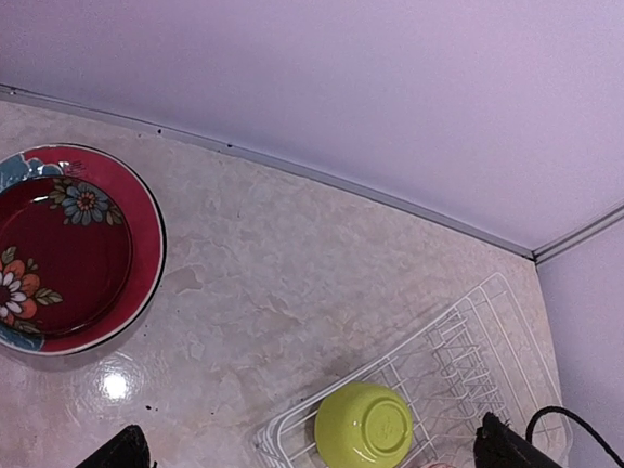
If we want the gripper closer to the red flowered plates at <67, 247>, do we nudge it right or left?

Left

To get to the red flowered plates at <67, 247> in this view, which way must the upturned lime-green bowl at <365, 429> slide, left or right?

Left

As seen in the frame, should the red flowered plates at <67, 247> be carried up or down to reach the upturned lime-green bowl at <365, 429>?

Down

